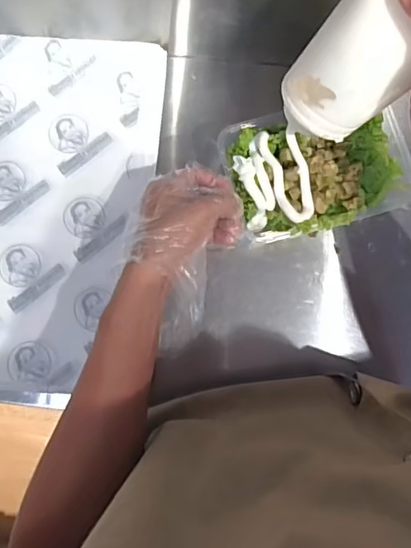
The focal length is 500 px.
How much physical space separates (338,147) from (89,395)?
0.32 metres

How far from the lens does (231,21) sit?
535mm

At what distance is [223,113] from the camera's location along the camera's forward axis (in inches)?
21.75

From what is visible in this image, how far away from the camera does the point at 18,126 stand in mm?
502

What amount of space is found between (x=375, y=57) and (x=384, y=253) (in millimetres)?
239

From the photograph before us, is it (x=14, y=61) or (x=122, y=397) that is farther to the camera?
(x=14, y=61)

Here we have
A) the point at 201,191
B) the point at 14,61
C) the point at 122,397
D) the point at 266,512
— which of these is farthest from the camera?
the point at 14,61

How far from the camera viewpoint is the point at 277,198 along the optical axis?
1.532 ft

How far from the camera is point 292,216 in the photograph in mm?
464

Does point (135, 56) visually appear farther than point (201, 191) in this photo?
Yes

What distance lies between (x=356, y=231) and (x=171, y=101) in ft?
0.78

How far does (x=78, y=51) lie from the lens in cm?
50.8

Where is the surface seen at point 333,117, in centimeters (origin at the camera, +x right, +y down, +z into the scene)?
(9.7, -12.0, 38.1)

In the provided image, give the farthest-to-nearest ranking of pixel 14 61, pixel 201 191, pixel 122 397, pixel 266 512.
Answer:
pixel 14 61 → pixel 201 191 → pixel 122 397 → pixel 266 512

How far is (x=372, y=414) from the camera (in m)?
0.39

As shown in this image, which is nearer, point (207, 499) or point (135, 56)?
point (207, 499)

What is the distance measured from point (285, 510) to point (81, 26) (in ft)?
1.57

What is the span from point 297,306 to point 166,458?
23.1 centimetres

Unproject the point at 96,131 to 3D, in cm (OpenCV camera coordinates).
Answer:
(-11.5, -15.0, 50.7)

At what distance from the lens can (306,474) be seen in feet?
1.03

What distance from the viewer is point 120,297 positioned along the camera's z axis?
392mm

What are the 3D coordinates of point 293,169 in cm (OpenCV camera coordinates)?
(8.0, -9.8, 46.2)

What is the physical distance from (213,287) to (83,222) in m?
0.15
